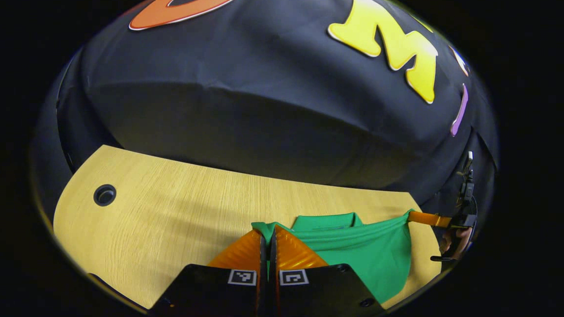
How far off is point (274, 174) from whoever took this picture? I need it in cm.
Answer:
33.8
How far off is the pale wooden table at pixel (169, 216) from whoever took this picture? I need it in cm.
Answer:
17.8
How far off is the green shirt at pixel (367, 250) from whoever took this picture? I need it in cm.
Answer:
21.5
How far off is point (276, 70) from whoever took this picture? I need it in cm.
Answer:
20.1
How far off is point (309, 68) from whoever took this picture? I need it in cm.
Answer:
20.3
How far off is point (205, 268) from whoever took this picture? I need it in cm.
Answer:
5.7
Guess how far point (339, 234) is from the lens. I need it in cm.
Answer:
21.7
